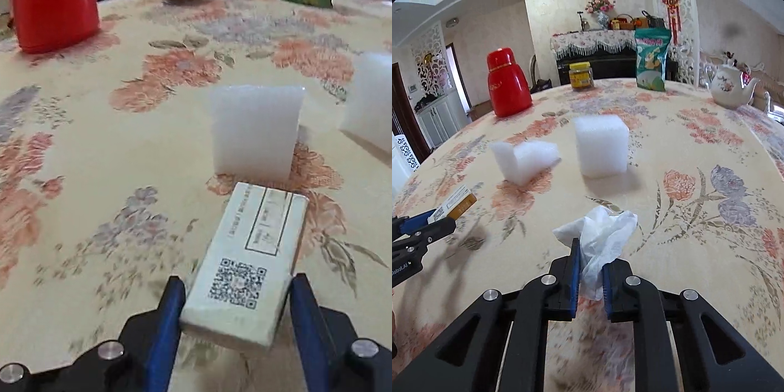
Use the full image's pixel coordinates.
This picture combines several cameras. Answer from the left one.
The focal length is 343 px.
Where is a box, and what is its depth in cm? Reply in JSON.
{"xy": [246, 267], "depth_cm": 11.8}
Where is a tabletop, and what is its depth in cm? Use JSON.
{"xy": [19, 226], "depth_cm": 18.5}
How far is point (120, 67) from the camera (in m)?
0.354
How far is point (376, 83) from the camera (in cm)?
22.7
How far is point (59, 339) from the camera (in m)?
0.139
